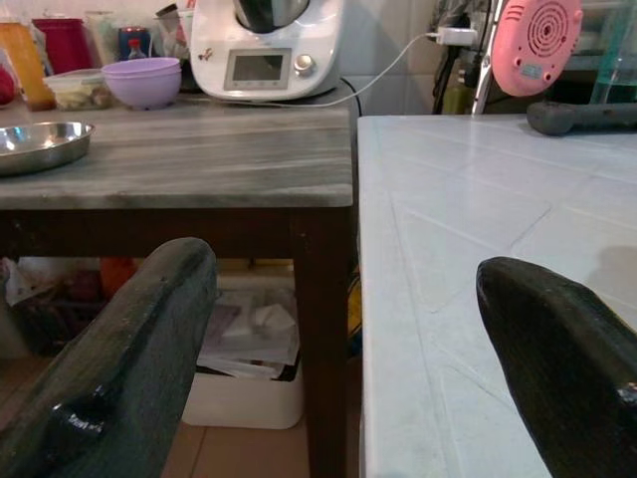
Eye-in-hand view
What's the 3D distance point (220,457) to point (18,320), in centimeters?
69.8 cm
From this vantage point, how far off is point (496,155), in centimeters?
47.4 cm
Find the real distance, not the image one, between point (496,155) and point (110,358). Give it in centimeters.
49.2 cm
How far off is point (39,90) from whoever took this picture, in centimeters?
79.1 cm
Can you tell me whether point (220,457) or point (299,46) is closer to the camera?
Point (299,46)
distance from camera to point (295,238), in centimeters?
43.2 cm
